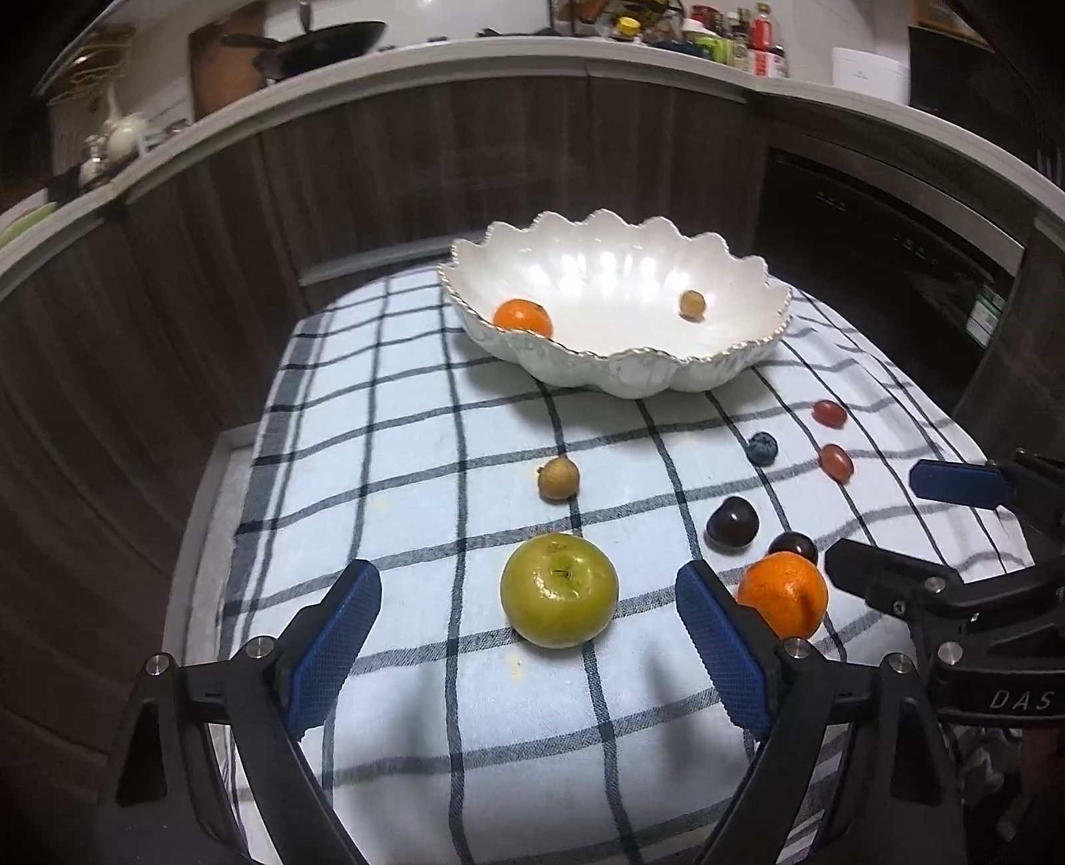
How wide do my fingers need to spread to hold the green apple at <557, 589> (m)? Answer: Maybe 0.05 m.
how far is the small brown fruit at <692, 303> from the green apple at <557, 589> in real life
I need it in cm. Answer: ~29 cm
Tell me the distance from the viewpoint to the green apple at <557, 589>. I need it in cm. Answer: It's roughly 14 cm from the lens.
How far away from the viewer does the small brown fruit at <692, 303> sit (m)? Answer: About 0.33 m from the camera.
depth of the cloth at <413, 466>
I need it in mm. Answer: It's 242 mm away.
